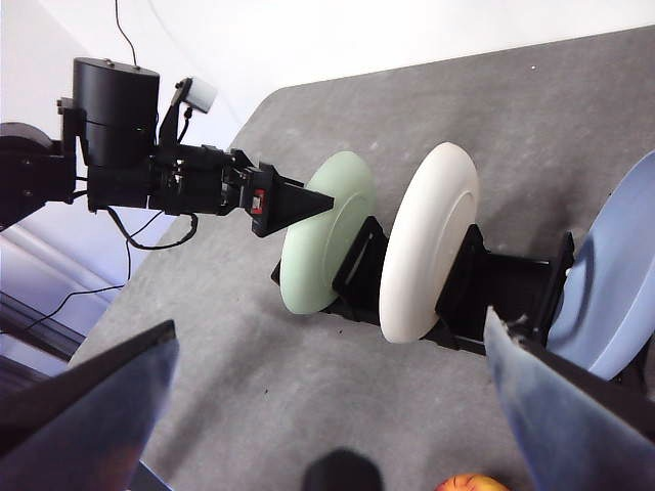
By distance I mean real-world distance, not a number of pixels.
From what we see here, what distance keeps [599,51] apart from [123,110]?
0.616 meters

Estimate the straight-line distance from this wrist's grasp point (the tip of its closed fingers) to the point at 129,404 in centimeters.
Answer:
5.6

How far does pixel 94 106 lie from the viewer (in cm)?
34.0

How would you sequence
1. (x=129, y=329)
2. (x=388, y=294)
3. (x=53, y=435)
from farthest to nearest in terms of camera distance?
(x=129, y=329) > (x=388, y=294) > (x=53, y=435)

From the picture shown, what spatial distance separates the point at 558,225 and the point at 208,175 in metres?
0.378

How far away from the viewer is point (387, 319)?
0.393 m

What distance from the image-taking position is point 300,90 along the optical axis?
1046 millimetres

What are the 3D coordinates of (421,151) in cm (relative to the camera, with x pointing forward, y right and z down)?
(70.7, 13.1, -14.1)

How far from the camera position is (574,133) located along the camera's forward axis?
0.575 meters

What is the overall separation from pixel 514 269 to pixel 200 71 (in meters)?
1.007

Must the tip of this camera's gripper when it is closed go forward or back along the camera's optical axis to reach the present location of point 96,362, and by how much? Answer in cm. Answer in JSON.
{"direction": "back", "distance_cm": 3.5}

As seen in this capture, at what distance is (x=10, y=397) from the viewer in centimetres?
8.5

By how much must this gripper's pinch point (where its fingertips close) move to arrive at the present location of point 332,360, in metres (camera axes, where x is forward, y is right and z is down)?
(0.428, -0.004, 0.116)

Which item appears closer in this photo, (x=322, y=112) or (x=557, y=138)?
(x=557, y=138)

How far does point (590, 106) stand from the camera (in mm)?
587

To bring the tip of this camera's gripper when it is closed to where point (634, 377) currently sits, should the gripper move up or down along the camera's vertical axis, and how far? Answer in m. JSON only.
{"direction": "down", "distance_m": 0.080}

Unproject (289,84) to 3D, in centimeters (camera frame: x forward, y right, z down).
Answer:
(108.3, -10.9, -37.5)

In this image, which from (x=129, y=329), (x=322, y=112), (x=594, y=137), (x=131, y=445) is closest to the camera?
(x=131, y=445)

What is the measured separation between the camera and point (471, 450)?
16.72 inches

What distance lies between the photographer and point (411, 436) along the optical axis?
0.459m

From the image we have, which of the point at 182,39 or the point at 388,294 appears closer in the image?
the point at 388,294

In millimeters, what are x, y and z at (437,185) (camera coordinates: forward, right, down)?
(374, 82, -47)

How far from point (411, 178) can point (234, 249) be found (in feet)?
1.103

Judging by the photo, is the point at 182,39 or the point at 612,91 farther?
the point at 182,39

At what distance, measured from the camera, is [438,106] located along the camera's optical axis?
0.749m

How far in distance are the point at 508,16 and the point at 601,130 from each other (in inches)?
10.28

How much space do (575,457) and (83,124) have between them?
1.214 ft
